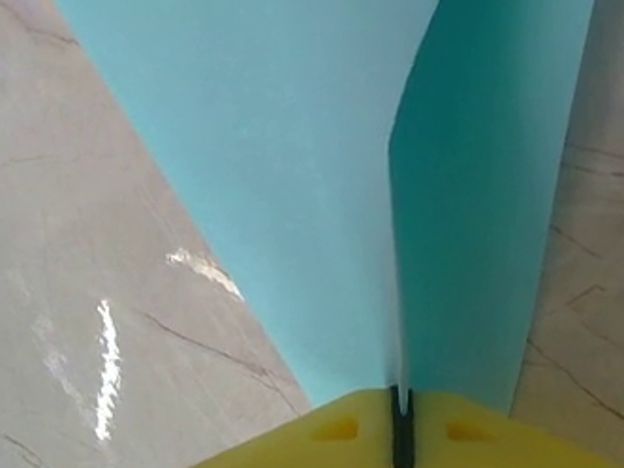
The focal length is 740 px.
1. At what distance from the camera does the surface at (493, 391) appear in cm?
Its depth is about 9.3 cm.
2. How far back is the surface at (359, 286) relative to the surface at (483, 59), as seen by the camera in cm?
My estimate is 2.4 cm.
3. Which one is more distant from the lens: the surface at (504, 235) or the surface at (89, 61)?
The surface at (89, 61).
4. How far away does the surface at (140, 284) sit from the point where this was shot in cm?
That's 13.0 cm.
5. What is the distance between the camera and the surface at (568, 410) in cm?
Its depth is about 8.8 cm.
